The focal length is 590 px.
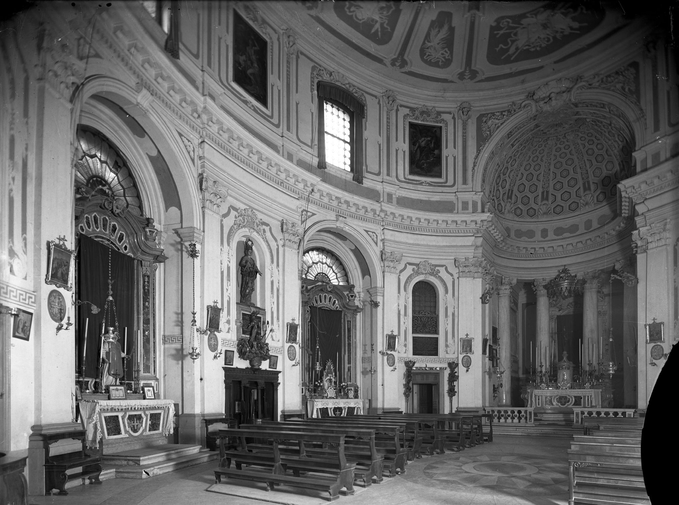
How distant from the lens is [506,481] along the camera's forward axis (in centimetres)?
984

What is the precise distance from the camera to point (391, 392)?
68.7 feet

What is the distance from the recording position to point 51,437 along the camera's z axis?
8.29 metres

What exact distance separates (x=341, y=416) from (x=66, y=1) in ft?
36.6

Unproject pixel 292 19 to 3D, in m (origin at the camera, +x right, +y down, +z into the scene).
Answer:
(-1.46, -7.17, 18.28)

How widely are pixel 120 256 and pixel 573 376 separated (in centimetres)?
1746

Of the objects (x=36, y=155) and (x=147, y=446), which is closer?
(x=36, y=155)

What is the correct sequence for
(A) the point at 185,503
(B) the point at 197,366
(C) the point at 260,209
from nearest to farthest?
(A) the point at 185,503, (B) the point at 197,366, (C) the point at 260,209

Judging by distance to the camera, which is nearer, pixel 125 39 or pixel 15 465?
pixel 15 465

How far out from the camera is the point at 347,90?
68.2ft

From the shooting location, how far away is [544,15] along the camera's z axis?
64.2 feet

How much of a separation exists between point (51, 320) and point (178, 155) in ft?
18.9

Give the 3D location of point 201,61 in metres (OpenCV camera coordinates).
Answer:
(-3.30, -4.59, 14.26)

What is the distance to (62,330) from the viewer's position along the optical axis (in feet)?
29.3

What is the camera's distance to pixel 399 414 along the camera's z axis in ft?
57.2

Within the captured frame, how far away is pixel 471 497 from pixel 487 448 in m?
6.85

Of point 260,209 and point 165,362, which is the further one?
point 260,209

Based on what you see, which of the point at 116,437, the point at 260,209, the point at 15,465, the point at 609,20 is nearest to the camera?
the point at 15,465

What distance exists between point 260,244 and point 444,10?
1041cm

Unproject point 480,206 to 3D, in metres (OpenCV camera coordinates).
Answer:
(5.40, -1.77, 22.80)

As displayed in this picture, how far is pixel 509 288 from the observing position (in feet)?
82.5

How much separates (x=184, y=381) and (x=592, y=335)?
1678cm

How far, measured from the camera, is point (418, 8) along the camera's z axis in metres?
19.5
